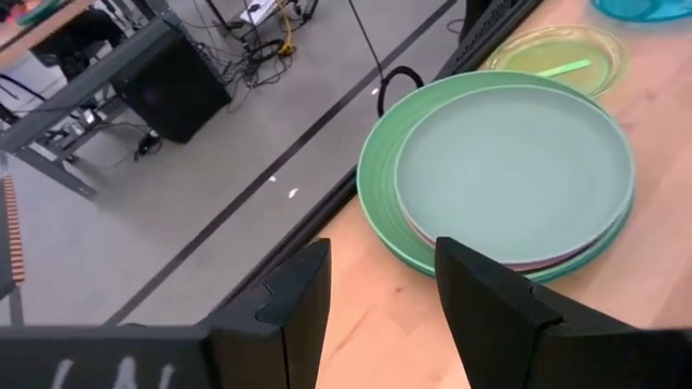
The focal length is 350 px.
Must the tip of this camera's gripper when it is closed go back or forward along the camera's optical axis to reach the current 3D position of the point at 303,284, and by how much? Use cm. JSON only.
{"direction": "back", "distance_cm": 3.6}

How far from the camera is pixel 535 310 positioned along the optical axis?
62 mm

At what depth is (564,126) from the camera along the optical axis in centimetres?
33.4

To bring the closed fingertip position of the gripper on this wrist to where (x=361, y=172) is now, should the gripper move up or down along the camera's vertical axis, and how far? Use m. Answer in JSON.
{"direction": "up", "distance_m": 0.047}

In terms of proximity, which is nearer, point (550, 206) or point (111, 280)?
point (550, 206)

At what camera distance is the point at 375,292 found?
0.364 meters

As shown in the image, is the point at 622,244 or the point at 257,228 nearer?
the point at 622,244

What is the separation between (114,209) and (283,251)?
2177 mm

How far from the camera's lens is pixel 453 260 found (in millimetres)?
90

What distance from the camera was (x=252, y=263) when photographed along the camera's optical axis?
1.533 meters

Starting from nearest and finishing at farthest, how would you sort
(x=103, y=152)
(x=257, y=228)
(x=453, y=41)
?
(x=257, y=228) → (x=453, y=41) → (x=103, y=152)

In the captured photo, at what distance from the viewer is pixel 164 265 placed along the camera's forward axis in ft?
5.612

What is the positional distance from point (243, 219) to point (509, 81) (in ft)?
4.930

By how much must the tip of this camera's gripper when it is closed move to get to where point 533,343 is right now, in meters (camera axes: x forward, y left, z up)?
(-0.051, -0.021, -0.005)

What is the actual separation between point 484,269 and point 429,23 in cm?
234.3

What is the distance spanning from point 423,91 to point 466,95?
56mm

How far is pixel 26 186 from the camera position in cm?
264.8

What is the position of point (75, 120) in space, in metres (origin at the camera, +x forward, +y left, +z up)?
(2.331, 1.840, 0.521)

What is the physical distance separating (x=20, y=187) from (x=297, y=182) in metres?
2.467

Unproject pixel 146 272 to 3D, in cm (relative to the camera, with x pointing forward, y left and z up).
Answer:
(172.0, 100.0, -37.1)

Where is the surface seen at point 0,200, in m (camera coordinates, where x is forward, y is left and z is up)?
(2.611, 2.618, -0.019)

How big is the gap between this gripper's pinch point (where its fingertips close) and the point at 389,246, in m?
0.219

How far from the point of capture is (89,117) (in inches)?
90.10

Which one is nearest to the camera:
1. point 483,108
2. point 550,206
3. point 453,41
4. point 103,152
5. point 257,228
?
point 550,206

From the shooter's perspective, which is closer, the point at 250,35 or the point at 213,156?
the point at 213,156

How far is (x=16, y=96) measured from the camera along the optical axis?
231.7cm

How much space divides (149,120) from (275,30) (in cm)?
116.6
